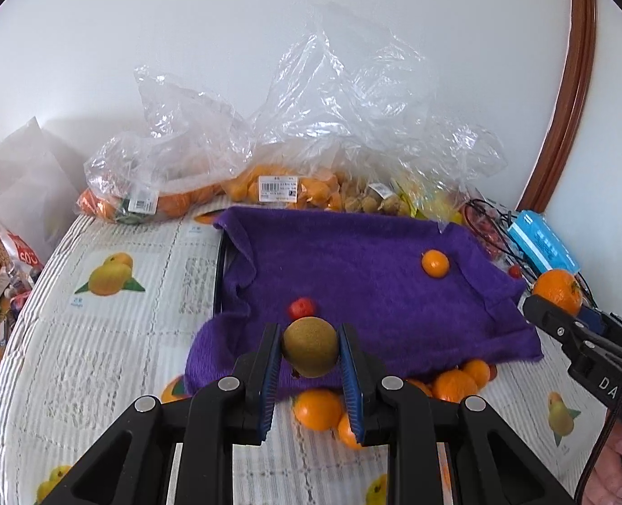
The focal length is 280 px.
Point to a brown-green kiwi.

(310,353)

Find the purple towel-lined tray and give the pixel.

(359,263)

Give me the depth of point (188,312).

Roughly 233 mm from the viewpoint.

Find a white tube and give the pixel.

I don't see a white tube.

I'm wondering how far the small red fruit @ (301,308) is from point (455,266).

Close to 243 mm.

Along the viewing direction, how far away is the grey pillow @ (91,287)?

I can't spot any grey pillow.

